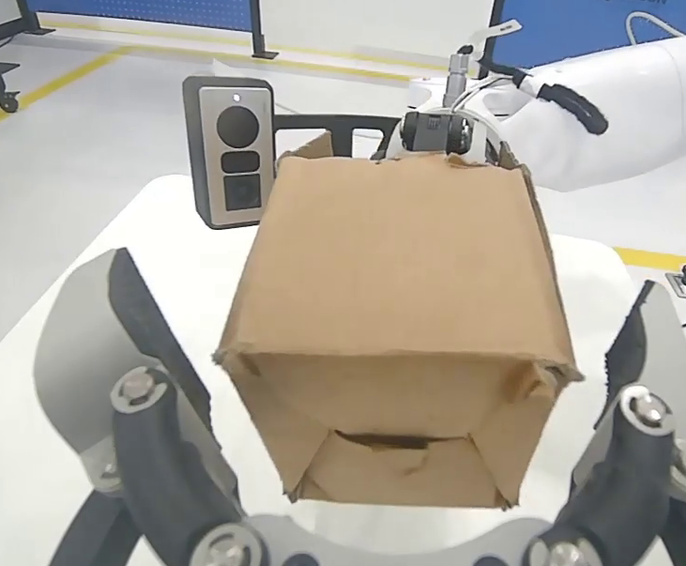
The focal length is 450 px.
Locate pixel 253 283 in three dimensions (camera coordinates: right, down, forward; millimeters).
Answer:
(-19, 0, 100)

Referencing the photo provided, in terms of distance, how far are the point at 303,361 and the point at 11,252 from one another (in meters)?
1.60

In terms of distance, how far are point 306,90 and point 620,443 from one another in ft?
8.48

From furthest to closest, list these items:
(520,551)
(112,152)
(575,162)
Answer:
(112,152) > (575,162) > (520,551)

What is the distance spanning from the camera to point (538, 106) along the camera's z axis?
0.23 m

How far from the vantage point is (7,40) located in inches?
108.03

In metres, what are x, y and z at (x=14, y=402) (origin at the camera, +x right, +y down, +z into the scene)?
(-0.236, 0.086, 0.345)

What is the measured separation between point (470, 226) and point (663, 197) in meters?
2.24

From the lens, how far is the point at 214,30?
275.6 centimetres

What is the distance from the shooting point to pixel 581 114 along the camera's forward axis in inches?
8.36

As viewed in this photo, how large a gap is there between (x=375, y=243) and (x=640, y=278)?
1675 millimetres

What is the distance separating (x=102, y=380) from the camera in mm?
86

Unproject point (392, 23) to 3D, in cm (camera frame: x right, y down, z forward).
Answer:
(28.0, -149.9, 249.7)

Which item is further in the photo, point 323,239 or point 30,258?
point 30,258

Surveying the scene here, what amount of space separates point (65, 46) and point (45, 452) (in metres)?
3.19

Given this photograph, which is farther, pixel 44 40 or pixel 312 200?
pixel 44 40

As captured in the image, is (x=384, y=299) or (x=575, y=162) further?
(x=575, y=162)

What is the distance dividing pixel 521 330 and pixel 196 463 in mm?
63

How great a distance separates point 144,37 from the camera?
2.87 metres

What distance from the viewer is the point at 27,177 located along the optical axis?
1.67 meters

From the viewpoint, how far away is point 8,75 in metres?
2.35

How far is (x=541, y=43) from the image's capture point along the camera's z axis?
2.42 meters

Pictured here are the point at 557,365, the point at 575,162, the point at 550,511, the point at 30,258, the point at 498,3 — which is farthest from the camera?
the point at 498,3
